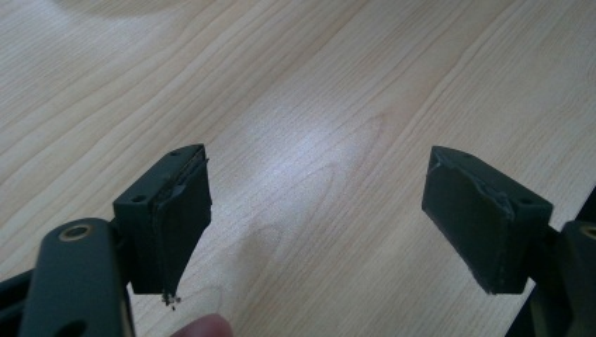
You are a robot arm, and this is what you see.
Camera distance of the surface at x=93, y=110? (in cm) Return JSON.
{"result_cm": 16.3}
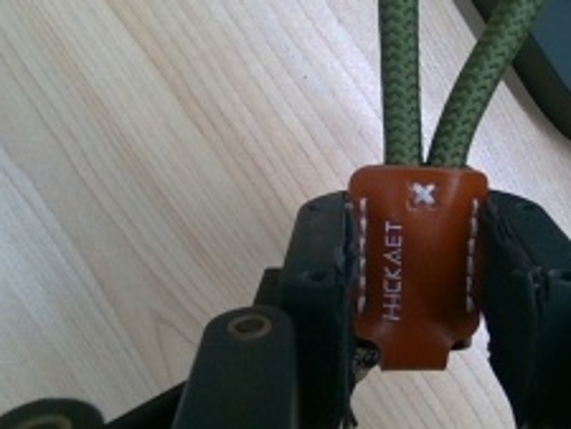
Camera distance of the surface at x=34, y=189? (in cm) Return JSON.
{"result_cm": 23.5}
